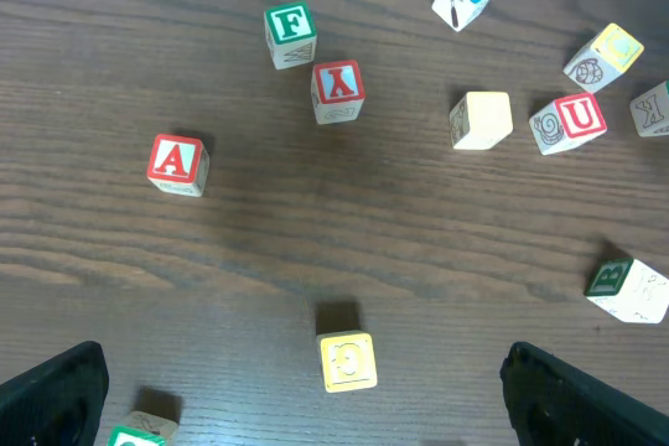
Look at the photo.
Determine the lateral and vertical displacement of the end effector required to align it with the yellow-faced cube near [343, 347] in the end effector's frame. 25 mm right and 94 mm down.
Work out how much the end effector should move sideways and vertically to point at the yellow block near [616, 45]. 224 mm right and 61 mm up.
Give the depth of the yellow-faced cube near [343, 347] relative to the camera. 232 mm.
